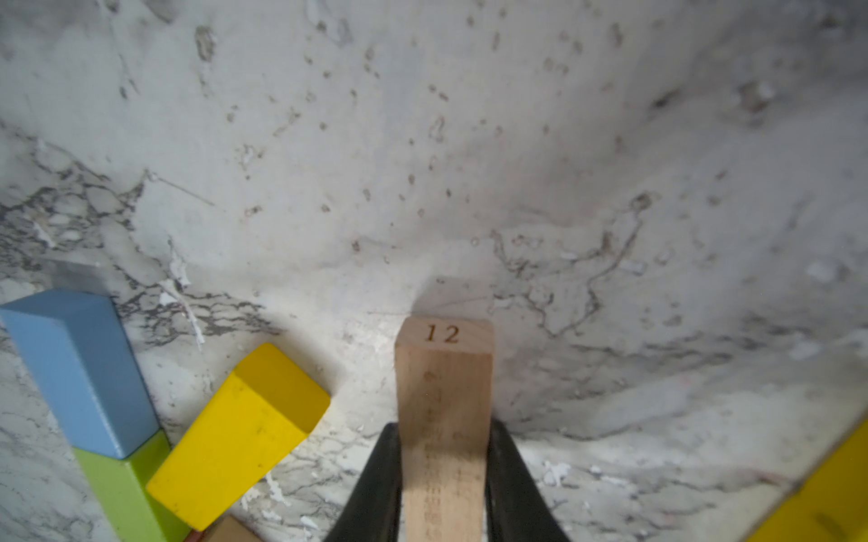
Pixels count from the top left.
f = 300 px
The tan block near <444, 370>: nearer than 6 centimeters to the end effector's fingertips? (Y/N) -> Y
